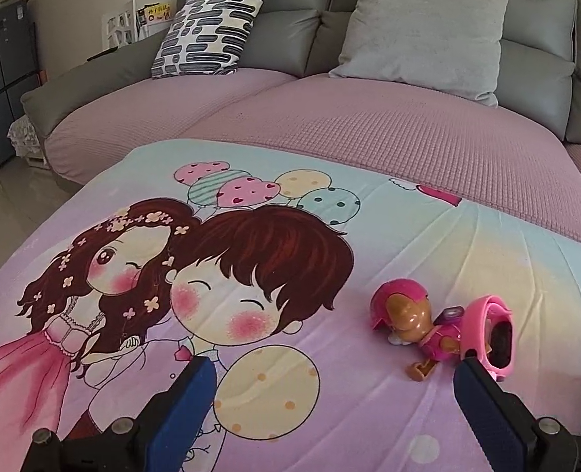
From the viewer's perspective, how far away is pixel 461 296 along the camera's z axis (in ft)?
0.682

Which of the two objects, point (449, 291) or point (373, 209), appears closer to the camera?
point (449, 291)

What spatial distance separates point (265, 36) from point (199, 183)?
81.0 centimetres

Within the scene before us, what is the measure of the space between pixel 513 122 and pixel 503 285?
1.732ft

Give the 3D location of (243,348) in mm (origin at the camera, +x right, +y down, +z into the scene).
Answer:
(-32, 72, 196)

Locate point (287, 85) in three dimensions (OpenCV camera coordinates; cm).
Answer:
(-1.7, -35.6, 69.0)

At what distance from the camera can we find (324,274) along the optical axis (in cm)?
23.3

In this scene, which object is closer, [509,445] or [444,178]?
[509,445]

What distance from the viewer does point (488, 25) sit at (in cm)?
54.1

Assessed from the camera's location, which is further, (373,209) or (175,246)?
(373,209)

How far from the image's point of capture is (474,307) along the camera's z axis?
0.536 feet

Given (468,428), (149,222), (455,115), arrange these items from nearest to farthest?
(468,428)
(149,222)
(455,115)

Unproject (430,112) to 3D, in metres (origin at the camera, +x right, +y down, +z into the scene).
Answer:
(0.246, -0.233, 0.509)

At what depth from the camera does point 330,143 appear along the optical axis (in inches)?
16.98

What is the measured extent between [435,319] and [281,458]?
127 millimetres

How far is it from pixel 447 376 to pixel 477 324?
0.041m

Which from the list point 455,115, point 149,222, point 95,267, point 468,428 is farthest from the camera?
point 455,115

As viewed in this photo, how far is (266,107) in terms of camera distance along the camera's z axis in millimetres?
570

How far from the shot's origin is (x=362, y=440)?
0.145 meters

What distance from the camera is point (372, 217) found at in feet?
0.918

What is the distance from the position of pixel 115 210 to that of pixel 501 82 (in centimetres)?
85.0

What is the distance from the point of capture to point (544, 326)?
0.177 m

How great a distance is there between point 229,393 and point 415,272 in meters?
0.160
